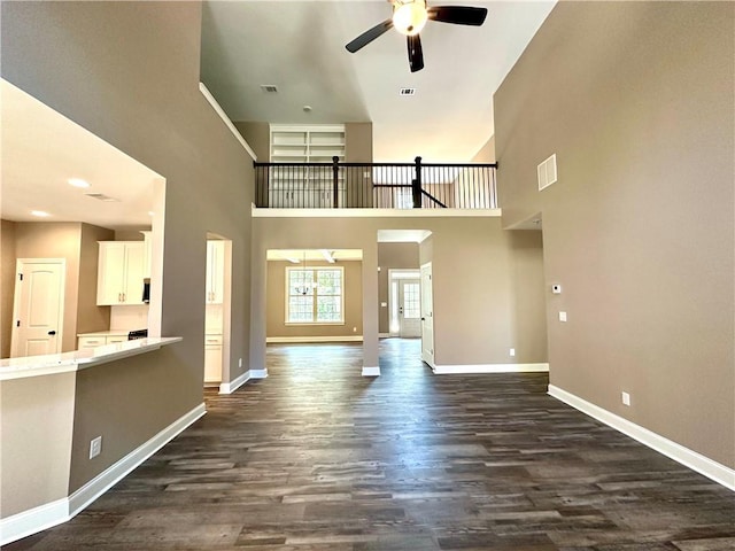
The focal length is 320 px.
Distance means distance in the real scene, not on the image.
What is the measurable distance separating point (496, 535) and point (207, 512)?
5.78 feet

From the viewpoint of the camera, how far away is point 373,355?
568 cm

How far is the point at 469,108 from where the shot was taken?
6793 millimetres

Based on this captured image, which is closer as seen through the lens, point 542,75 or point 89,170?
point 89,170

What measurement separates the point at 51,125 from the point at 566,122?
492 cm

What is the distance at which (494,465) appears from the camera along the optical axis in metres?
2.59

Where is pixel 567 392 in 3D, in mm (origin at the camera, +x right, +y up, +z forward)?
(2504, -1456, 4051)

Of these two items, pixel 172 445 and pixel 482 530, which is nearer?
pixel 482 530

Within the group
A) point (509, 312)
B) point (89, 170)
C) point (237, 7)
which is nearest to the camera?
point (89, 170)

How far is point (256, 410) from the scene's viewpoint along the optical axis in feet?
13.0

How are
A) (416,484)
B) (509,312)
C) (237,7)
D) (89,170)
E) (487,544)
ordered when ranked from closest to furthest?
(487,544) → (416,484) → (89,170) → (237,7) → (509,312)

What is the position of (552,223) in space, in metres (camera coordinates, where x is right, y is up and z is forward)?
(2.48, 0.70, 4.33)

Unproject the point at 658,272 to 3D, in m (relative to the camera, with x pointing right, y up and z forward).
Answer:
(2.49, 0.02, 2.77)

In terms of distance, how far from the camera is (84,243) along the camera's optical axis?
470cm

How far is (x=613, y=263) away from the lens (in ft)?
10.8

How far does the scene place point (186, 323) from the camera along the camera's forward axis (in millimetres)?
3479

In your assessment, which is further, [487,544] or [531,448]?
[531,448]

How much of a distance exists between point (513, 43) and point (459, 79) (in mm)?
1059

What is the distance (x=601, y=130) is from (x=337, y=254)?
7219mm

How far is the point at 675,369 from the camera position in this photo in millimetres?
2637

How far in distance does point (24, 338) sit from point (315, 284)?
6.97 m

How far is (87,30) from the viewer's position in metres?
2.14

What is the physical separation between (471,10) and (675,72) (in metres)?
1.90
